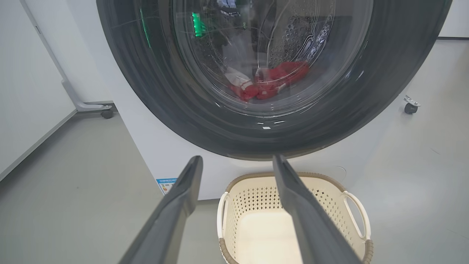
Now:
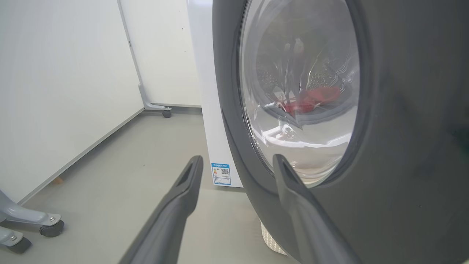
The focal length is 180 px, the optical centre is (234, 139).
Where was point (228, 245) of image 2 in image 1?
out of view
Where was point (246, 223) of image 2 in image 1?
[217, 244]
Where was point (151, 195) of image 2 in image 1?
[85, 233]
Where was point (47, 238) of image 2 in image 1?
out of view
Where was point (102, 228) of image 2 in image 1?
out of view
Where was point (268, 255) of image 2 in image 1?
out of view
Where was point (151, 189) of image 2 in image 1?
[85, 224]
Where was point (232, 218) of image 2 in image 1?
[198, 241]
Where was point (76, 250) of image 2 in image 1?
out of view
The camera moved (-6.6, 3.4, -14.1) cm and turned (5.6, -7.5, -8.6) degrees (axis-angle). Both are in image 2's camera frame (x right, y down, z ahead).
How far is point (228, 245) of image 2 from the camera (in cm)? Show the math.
Match in image 1: out of view, so can't triangulate
Depth by eye ≈ 49.5 cm
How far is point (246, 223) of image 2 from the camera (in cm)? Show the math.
Match in image 1: (217, 244)
Lens distortion: small
With the camera's turn undone = (217, 244) rotated by (-5.6, 7.5, 8.6) degrees = (223, 266)
Parallax in y = 266 - 223 = 43 px
Pixels from centre = 266 - 139 = 127 px
Depth = (focal length · move down - pixels from centre · move ahead) / parallax = (180 · 3.4 - 127 · (-14.1)) / 43 = (612 - (-1790.7)) / 43 = 2402.7 / 43 = 55.9 cm
